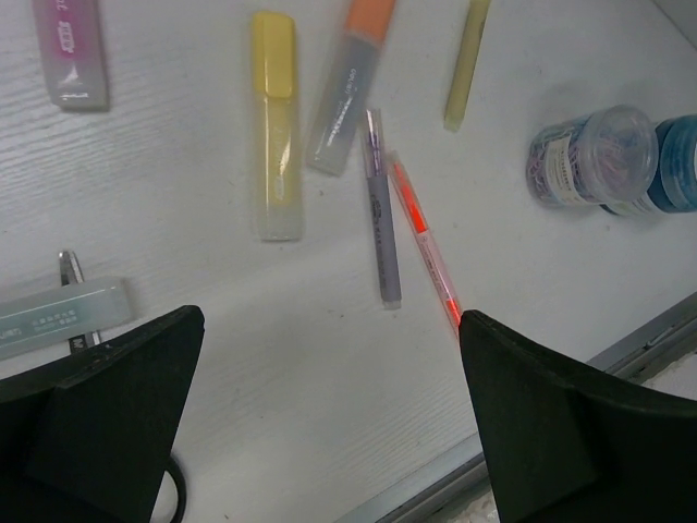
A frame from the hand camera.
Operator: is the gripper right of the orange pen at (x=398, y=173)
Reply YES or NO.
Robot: NO.
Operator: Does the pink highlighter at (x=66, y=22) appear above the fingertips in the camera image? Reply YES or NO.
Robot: YES.
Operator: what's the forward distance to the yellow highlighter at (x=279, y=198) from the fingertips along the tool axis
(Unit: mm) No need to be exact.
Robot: 87
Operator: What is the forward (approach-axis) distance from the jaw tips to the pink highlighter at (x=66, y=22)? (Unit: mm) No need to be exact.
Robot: 118
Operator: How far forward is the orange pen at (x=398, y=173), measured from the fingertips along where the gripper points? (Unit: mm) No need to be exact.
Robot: 125
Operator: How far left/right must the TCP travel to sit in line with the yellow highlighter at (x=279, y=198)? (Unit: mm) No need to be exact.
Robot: left 29
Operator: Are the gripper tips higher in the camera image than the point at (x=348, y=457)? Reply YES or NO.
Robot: YES.
